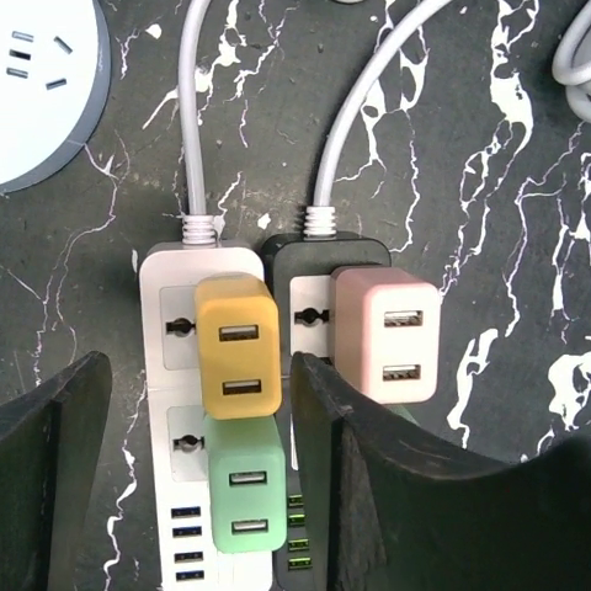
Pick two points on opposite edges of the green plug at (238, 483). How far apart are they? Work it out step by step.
Actual span ≈ 2.5 cm
Opposite edges: (209, 485), (284, 480)
Span in the image = √((284 - 209)² + (485 - 480)²) = 75 px
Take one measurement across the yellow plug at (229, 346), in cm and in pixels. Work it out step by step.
Actual span ≈ 2.5 cm
Opposite edges: (198, 348), (279, 345)
Span in the image = √((279 - 198)² + (348 - 345)²) = 81 px
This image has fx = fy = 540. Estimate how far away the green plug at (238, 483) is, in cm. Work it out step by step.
Distance = focal length × actual span / span in the image = 540 × 2.5 / 75 = 18.0 cm
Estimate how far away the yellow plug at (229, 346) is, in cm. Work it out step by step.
Distance = focal length × actual span / span in the image = 540 × 2.5 / 81 = 16.7 cm
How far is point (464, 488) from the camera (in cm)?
4.5
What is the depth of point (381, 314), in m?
0.169
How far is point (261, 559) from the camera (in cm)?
23.3
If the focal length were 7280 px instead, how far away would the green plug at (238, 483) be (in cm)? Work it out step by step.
Distance = focal length × actual span / span in the image = 7280 × 2.5 / 75 = 242.7 cm
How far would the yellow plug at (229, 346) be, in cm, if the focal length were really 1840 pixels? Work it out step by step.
Distance = focal length × actual span / span in the image = 1840 × 2.5 / 81 = 56.8 cm
